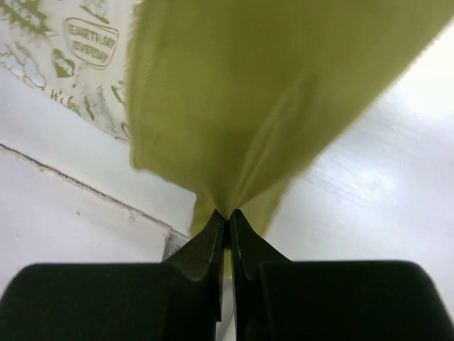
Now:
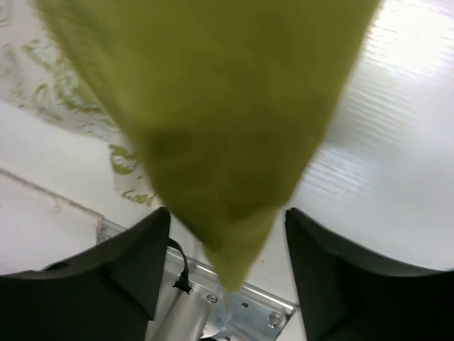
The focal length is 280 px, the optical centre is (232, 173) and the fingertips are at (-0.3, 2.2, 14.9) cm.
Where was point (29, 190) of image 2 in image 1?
[107, 202]
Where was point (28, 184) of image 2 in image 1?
[106, 197]
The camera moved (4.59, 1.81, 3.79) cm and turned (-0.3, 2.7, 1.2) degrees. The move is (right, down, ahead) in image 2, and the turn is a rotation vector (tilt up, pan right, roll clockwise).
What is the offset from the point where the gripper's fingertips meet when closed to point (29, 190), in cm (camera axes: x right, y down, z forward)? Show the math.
Match in image 1: (107, 202)
Lens distortion: small
Corrected for the turn = (107, 202) rotated by (0.3, -2.7, -1.2) degrees = (92, 204)
Shift in x = 92 - 29 = 63 px
Pixels from centre = 92 - 232 = -140 px
Depth = (focal length * move right - pixels from centre * move ahead) / shift = (280 * 4.59 - (-140) * 3.79) / 63 = (1285.2 - (-530.6)) / 63 = 1815.8 / 63 = 28.8 cm
Right of the camera: about -21.1 cm
Down from the camera: about 1.8 cm
Offset = (right, down, depth) - fingertips = (-21.1, 1.8, 28.8) - (-0.3, 2.2, 14.9) = (-20.8, -0.4, 13.9) cm
Between the fingers? no
